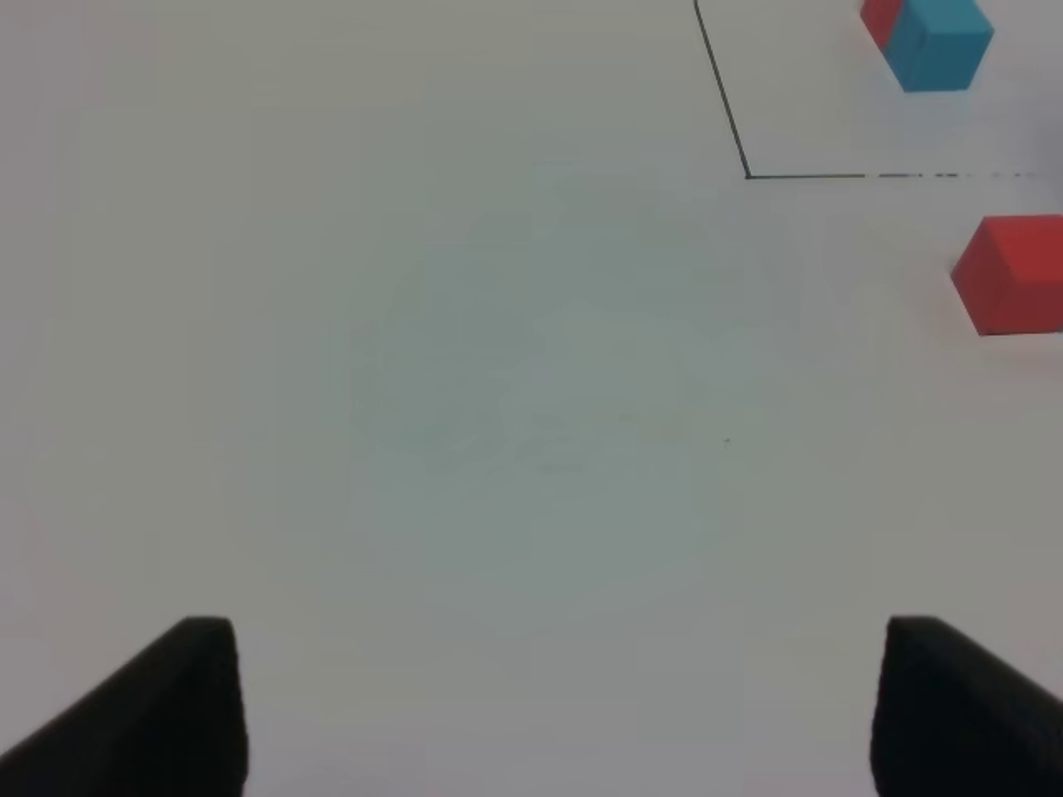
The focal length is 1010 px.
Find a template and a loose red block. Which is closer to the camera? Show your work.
Template: at (814, 108), depth ~ 62.0 cm
Loose red block: at (1014, 274), depth ~ 47.5 cm
Compare the depths: 47.5 < 62.0
Answer: loose red block
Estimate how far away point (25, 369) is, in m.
0.455
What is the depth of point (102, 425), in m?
0.435
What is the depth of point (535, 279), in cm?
50.9
